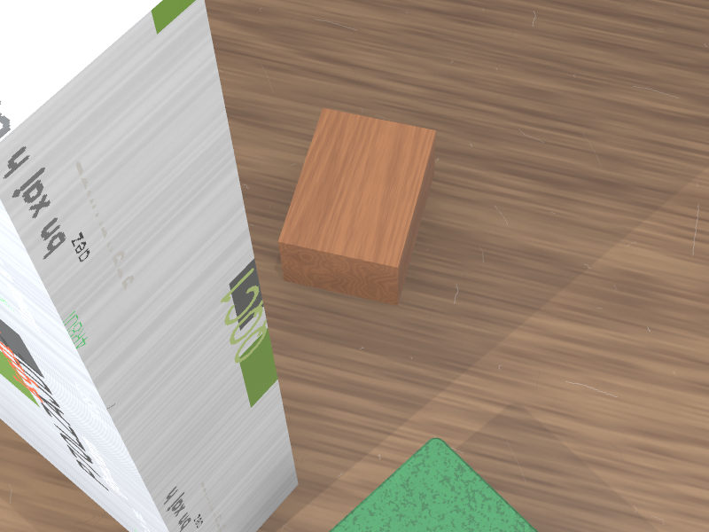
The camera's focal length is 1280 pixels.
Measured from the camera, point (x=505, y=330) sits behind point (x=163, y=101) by 27.1 centimeters.
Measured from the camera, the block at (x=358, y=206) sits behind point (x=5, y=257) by 25.2 centimeters.
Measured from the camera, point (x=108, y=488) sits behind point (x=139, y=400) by 10.4 centimeters.
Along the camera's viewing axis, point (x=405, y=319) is 53.6 centimeters out.
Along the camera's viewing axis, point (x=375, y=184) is 52.9 centimeters out.
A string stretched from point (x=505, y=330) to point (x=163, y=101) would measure 29.5 centimeters.
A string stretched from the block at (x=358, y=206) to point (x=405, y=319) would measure 5.2 centimeters.
